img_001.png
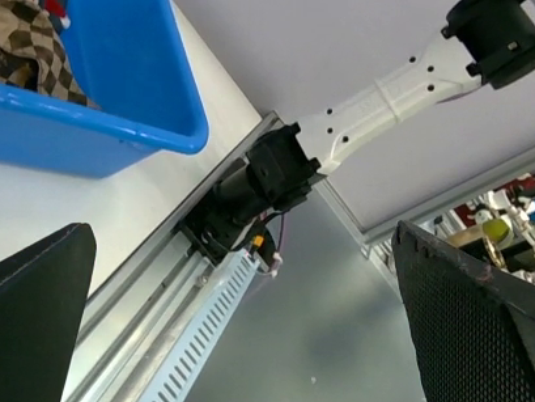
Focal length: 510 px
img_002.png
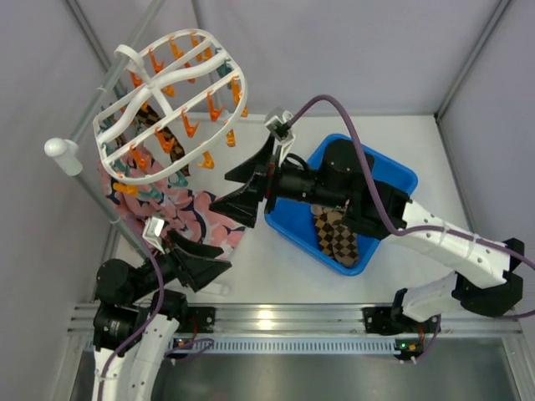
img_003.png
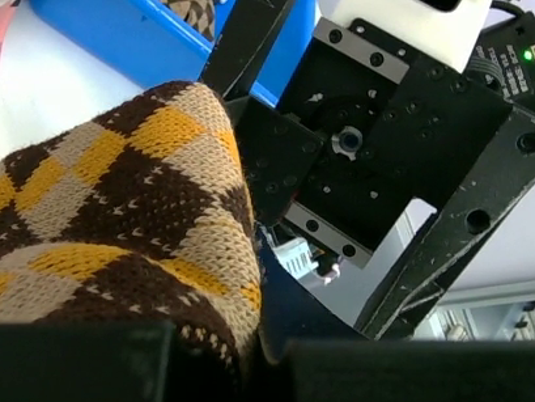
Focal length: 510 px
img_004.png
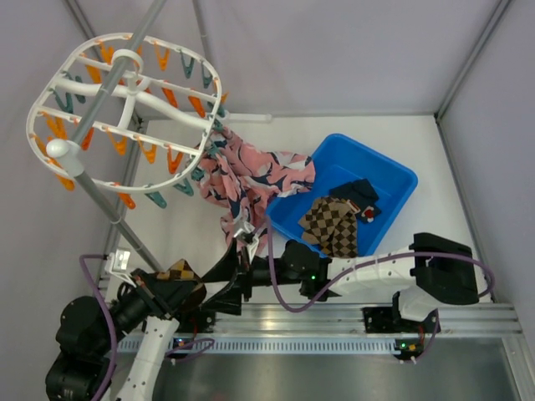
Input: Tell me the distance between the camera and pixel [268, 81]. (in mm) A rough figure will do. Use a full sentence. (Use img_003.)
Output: From where the picture was taken, pixel [268, 81] is about 585 mm away.
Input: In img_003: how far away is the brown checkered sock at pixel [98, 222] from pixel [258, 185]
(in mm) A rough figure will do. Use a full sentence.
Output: The 3D distance between pixel [258, 185] and the brown checkered sock at pixel [98, 222] comes to 141 mm.
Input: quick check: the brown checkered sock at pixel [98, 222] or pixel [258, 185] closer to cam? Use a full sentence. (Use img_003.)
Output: Checking the brown checkered sock at pixel [98, 222] against pixel [258, 185], the one with less depth is the brown checkered sock at pixel [98, 222].
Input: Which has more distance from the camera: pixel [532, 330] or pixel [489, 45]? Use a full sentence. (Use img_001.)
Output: Seen from the camera, of pixel [489, 45] and pixel [532, 330] the further one is pixel [489, 45].
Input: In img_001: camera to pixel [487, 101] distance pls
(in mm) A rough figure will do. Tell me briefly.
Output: Along the camera's viewing axis, pixel [487, 101] is 804 mm out.
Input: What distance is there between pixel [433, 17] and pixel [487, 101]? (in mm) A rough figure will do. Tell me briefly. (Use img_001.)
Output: Between pixel [433, 17] and pixel [487, 101], the distance is 155 mm.
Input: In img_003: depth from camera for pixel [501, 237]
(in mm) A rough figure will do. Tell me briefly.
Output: Measured from the camera, pixel [501, 237] is 868 mm away.
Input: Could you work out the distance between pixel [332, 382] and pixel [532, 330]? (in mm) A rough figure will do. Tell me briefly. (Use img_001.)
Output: As the crow flies, pixel [332, 382] to pixel [532, 330] is 640 mm.
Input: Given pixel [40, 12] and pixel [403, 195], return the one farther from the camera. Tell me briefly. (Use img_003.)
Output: For pixel [40, 12] versus pixel [403, 195], the deeper object is pixel [40, 12].
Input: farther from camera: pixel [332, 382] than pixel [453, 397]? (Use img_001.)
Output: yes
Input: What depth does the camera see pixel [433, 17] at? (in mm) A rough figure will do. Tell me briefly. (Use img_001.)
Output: The camera sees pixel [433, 17] at a depth of 770 mm.
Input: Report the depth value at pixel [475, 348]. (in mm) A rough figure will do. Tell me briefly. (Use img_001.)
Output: The z-distance from the camera to pixel [475, 348] is 100 mm.
